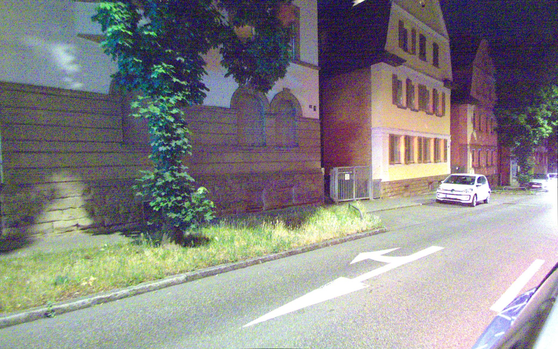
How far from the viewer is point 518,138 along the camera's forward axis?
22.2 meters

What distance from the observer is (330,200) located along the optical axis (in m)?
12.8

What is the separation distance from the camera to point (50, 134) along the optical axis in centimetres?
600

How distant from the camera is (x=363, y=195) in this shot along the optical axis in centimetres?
1370

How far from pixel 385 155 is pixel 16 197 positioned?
14.1 meters

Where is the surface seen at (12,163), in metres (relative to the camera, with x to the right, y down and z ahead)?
(-5.12, -0.15, 5.62)

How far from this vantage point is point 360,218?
7.94 metres

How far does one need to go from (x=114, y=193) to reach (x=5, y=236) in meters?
1.99

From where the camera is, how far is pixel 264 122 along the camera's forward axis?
975 cm

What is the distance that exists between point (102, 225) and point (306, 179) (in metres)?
6.73

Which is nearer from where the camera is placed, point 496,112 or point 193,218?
point 193,218

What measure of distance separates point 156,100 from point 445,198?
546 inches

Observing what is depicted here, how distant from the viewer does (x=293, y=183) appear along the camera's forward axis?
1046cm

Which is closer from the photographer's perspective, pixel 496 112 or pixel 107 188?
pixel 107 188

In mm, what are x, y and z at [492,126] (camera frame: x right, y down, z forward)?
(20583, -4085, 27291)

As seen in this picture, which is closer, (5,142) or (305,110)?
(5,142)

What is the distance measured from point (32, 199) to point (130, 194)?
1811mm

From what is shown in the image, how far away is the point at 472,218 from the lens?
373 inches

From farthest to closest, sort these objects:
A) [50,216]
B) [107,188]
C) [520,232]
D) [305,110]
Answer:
[305,110], [520,232], [107,188], [50,216]

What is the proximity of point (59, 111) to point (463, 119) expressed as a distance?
26422 mm

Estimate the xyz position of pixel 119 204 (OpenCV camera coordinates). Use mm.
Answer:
(-3673, 743, 6799)

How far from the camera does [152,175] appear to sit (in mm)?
4733

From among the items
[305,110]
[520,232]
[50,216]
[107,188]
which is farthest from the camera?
[305,110]
